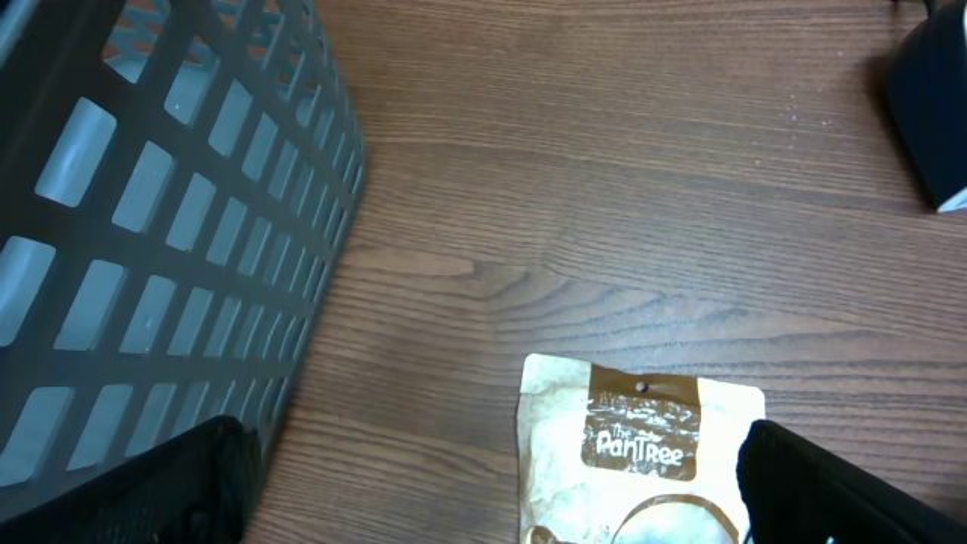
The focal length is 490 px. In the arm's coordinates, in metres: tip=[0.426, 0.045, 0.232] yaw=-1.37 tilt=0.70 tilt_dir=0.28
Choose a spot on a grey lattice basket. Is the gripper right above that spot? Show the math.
Grey lattice basket: pixel (183, 153)
Going straight down, the gripper lands at: (505, 411)
Offset right in the image: about -0.105 m
Offset up in the image: about 0.088 m
Image right, in the arm's axes = (cos(yaw), sin(yaw)) = (cos(-1.37), sin(-1.37)) = (0.199, -0.980)
Image up, in the arm's axes = (-sin(yaw), cos(yaw)) = (0.980, 0.199)
Move = offset right * image right + offset up * image up = -0.105 * (0.199, -0.980) + 0.088 * (0.980, 0.199) = (0.065, 0.120) m
Goal = tip + move = (0.426, 0.045) + (0.065, 0.120) = (0.491, 0.165) m
Length of the move = sqrt(0.065^2 + 0.120^2) = 0.136 m
Lined up (within 0.02 m)? 0.136 >= 0.02, so no
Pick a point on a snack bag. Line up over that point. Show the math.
Snack bag: pixel (629, 438)
Going straight down, the gripper lands at: (505, 411)
Offset right in the image: about 0.080 m
Offset up in the image: about -0.016 m
Image right, in the arm's axes = (cos(yaw), sin(yaw)) = (cos(-1.37), sin(-1.37)) = (0.199, -0.980)
Image up, in the arm's axes = (-sin(yaw), cos(yaw)) = (0.980, 0.199)
Move = offset right * image right + offset up * image up = 0.080 * (0.199, -0.980) + (-0.016) * (0.980, 0.199) = (0.000, -0.082) m
Goal = tip + move = (0.426, 0.045) + (0.000, -0.082) = (0.426, -0.037) m
Length of the move = sqrt(0.000^2 + (-0.082)^2) = 0.082 m
Lined up already (within 0.02 m)? 0.082 >= 0.02, so no
